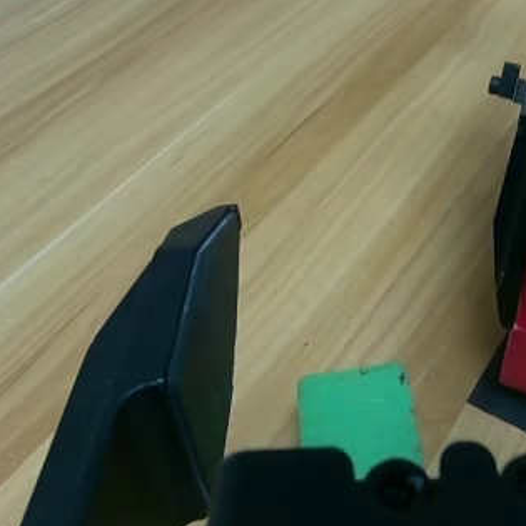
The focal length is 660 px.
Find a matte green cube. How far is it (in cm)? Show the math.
Position in the image: (361, 416)
Edge pixels: (299, 431), (415, 414)
Apparent size = sqrt((415 - 299)^2 + (431 - 414)^2) = 117 px
True size: about 4.1 cm
Distance from the camera = focal length * true size / apparent size = 660 * 4.1 / 117 = 23.1 cm
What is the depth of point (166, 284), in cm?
9.7
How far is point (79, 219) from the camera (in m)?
0.34
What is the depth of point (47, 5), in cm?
49.5
